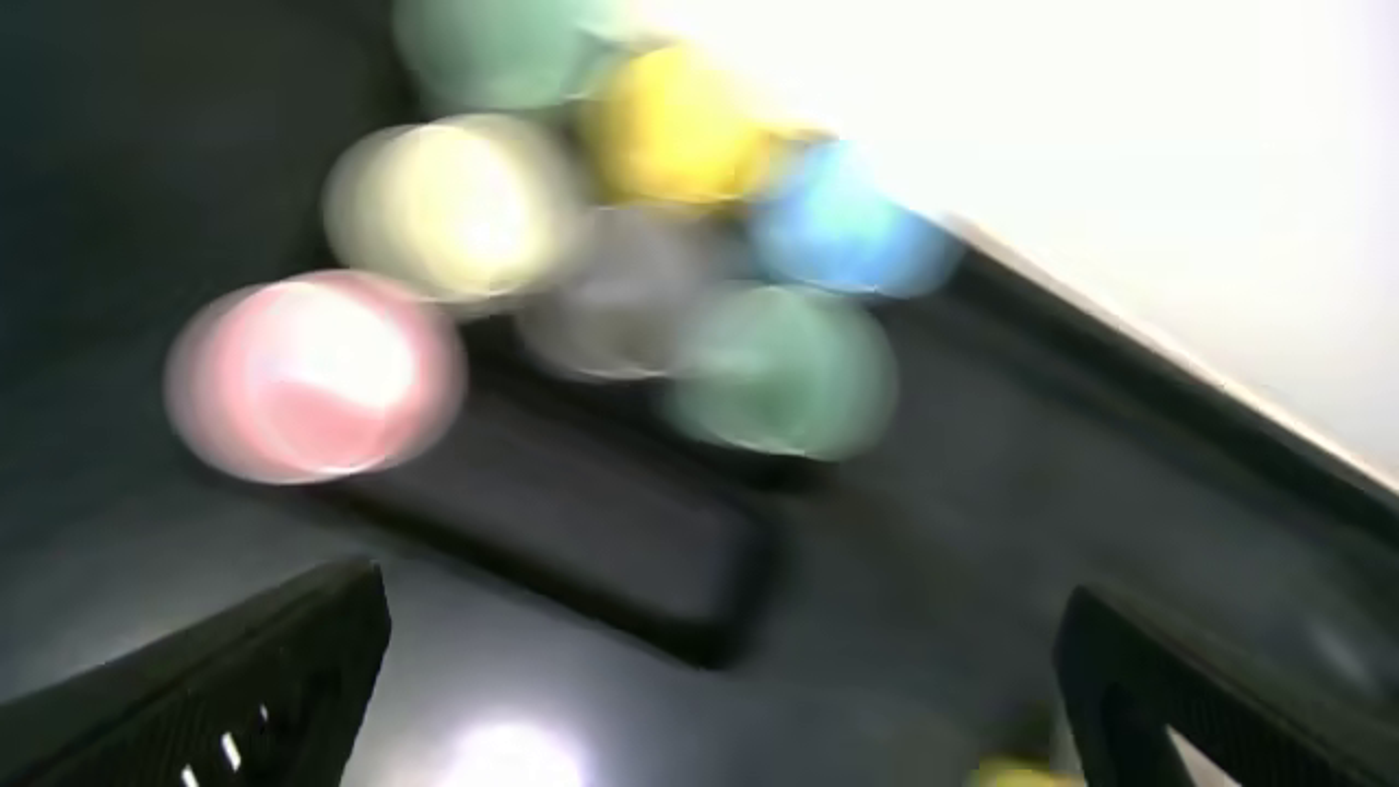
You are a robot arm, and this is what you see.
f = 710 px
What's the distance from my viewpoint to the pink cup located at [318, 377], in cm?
27.0 centimetres
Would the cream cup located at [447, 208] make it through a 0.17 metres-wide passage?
yes
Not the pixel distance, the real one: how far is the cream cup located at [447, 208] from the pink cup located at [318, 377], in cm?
8.5 centimetres
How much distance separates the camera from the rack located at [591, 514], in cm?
37.0 centimetres
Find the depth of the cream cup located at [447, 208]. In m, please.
0.292 metres
